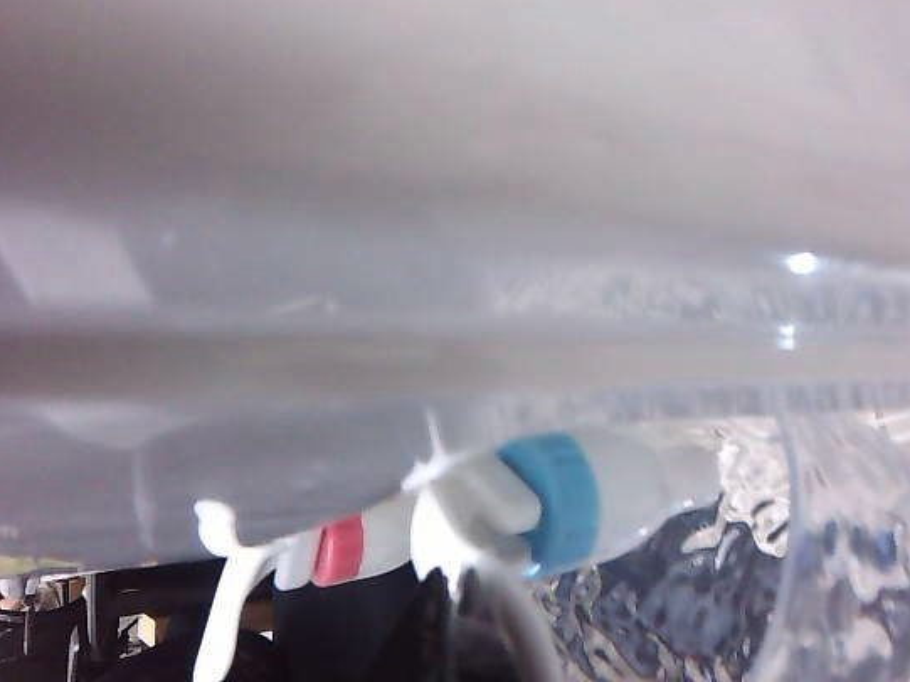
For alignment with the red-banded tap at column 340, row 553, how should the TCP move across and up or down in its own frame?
40 mm left; 89 mm down

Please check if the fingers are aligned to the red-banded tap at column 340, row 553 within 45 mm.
no

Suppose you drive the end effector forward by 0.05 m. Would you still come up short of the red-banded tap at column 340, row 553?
yes

